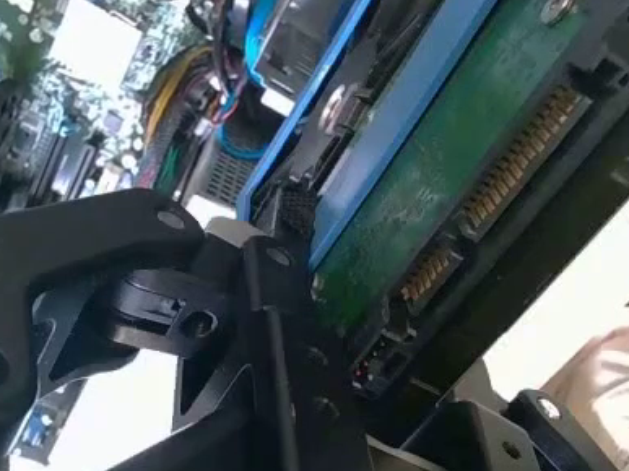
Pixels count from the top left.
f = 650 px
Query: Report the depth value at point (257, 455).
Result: Approx. 7.6 cm.
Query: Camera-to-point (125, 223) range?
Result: Approx. 9.8 cm.
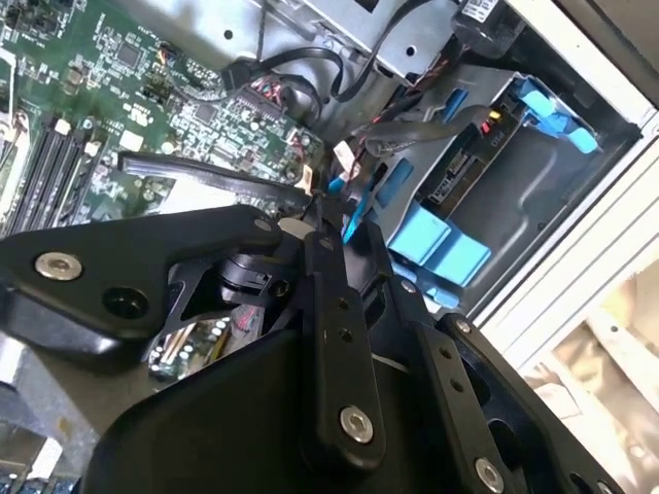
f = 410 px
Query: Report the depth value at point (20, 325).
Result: Approx. 6.2 cm.
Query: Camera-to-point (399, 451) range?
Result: Approx. 7.0 cm.
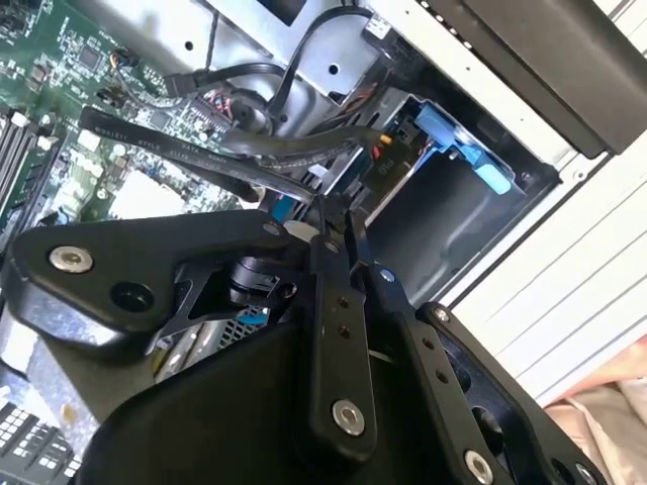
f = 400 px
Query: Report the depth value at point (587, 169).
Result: Approx. 15.1 cm.
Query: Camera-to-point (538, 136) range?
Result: Approx. 14.6 cm.
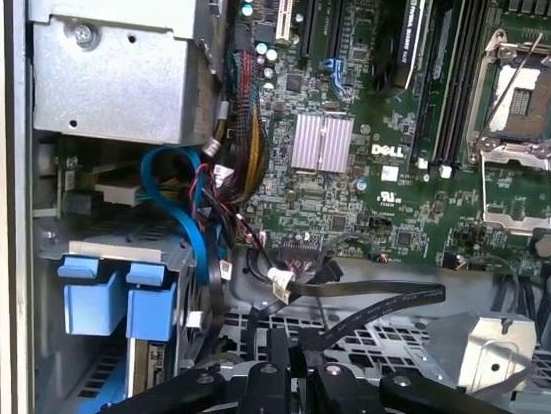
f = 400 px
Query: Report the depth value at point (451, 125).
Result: Approx. 31.5 cm.
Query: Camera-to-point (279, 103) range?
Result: Approx. 30.8 cm.
